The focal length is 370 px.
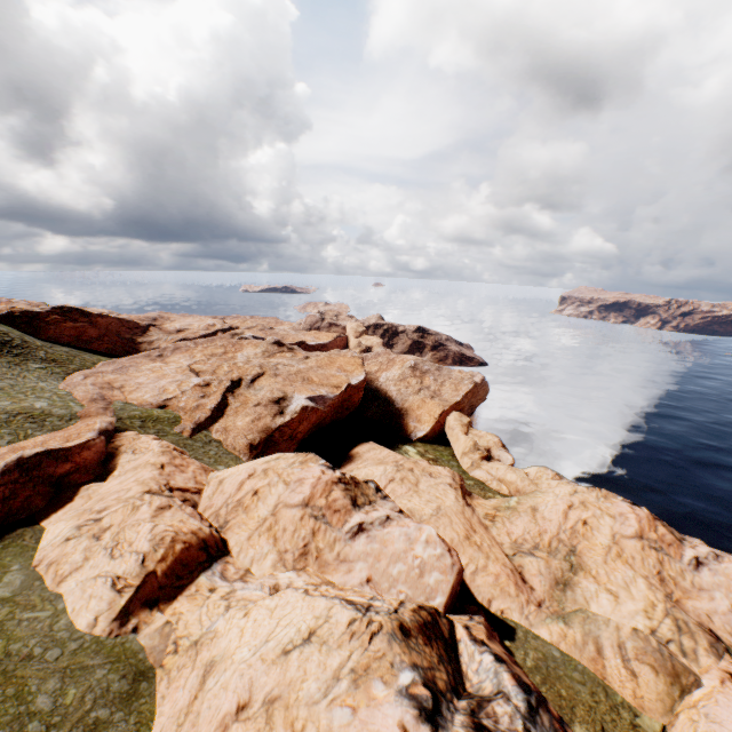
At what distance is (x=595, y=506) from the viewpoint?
3008 cm

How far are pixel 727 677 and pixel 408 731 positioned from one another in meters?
20.6

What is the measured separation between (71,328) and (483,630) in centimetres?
7210

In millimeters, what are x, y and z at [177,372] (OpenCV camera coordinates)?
(-25960, 868, 50500)

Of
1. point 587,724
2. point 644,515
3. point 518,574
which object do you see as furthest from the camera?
point 644,515

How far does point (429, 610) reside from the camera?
1495 centimetres

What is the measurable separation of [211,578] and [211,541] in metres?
2.40

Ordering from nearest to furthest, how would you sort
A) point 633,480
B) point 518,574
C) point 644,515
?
point 518,574 → point 644,515 → point 633,480

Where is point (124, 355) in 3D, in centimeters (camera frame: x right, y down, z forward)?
(-4387, -197, 6638)

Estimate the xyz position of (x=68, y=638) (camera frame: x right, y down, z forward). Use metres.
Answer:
(-12.12, 11.10, 14.89)

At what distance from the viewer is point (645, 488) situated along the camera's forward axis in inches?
1941

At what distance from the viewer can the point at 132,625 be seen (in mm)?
16000

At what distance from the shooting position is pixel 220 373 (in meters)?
49.2

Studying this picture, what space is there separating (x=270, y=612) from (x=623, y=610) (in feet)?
76.9

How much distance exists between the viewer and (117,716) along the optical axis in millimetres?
12812

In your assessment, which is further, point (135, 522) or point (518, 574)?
point (518, 574)

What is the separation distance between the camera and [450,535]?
90.9 ft

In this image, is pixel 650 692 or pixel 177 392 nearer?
pixel 650 692

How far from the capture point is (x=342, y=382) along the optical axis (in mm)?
50281

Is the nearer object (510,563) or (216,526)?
(216,526)

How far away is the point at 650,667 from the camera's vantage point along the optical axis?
63.5ft

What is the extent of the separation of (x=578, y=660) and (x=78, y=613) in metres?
25.6

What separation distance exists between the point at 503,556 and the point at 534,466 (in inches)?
1187
